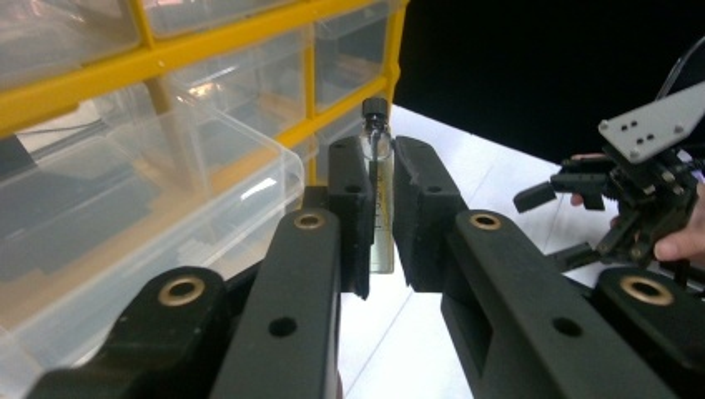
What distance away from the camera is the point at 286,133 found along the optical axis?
29.6 cm

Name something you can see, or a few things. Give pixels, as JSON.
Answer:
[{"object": "black cap", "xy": [376, 108]}]

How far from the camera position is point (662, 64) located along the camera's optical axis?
0.761m

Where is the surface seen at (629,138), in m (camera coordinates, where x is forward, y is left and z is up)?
(0.291, -0.227, 0.049)

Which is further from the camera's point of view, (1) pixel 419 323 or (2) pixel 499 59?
(2) pixel 499 59

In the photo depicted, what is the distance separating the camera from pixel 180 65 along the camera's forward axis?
0.612 feet

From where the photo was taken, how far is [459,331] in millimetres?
78

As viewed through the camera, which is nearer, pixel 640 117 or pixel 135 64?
pixel 135 64

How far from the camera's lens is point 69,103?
15.4cm

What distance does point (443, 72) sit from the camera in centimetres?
108.1

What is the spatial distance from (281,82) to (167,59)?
9.6 centimetres

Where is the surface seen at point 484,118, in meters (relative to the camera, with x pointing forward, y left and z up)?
(1.057, -0.394, 0.235)

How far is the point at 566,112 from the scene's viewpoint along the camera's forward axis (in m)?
0.912

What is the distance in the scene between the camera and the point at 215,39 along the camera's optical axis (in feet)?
0.649

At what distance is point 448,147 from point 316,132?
25.4 centimetres

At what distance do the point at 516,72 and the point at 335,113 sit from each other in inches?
31.48

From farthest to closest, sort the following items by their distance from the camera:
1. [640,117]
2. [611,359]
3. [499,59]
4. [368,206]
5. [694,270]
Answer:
[499,59]
[694,270]
[640,117]
[368,206]
[611,359]

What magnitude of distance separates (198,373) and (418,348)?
0.271m
